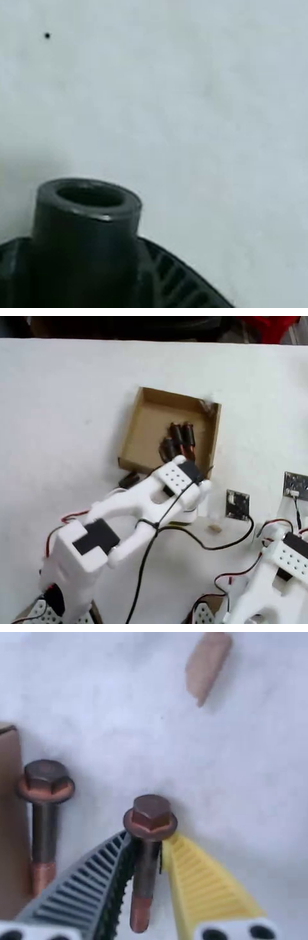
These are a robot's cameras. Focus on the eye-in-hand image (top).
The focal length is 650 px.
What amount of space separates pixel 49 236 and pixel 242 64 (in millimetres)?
75

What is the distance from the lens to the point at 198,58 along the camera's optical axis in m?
0.168

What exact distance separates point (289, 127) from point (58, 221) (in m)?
0.077

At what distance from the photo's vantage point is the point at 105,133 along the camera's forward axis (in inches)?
6.44

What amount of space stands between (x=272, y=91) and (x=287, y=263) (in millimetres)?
45

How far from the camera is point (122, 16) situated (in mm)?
164

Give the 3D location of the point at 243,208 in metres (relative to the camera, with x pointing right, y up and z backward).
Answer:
(0.023, -0.014, -0.171)

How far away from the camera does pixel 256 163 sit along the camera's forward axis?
0.561ft

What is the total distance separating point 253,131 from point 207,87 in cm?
1.7

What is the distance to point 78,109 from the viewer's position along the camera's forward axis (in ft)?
0.537

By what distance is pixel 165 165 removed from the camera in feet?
0.547

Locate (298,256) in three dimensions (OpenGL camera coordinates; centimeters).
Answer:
(3.8, -2.7, -17.3)

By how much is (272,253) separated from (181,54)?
0.187ft

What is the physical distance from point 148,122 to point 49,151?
0.085ft

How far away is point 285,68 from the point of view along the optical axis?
0.172 m

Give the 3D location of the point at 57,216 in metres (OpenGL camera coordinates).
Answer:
(-0.018, -0.012, -0.121)

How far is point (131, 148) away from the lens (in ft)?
0.541

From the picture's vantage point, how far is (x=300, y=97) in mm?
173
